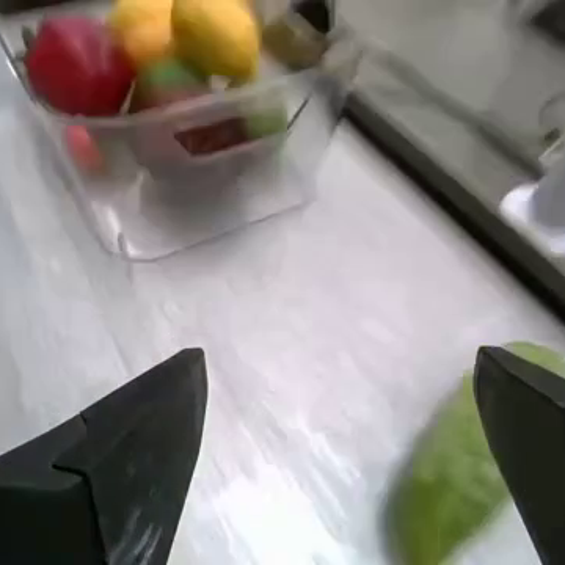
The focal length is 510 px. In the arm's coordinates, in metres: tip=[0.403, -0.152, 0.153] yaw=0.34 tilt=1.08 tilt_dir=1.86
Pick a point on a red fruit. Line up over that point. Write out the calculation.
Red fruit: at (79, 71)
Spot straight below the gripper: (282, 556)
Gap right in the image ≈ -0.147 m
Gap up in the image ≈ 0.265 m
Image right, in the arm's axes = (cos(yaw), sin(yaw)) = (cos(0.34), sin(0.34)) = (0.943, 0.333)
Image up, in the arm's axes = (-sin(yaw), cos(yaw)) = (-0.333, 0.943)
Move = gap right × image right + gap up × image up = -0.147 × (0.943, 0.333) + 0.265 × (-0.333, 0.943) = (-0.227, 0.201) m
New position = tip + move = (0.403, -0.152) + (-0.227, 0.201) = (0.176, 0.049) m
Distance to move = √((-0.227)² + 0.201²) = 0.303 m
Already lined up (within 0.02 m)? 0.303 ≥ 0.02, so no
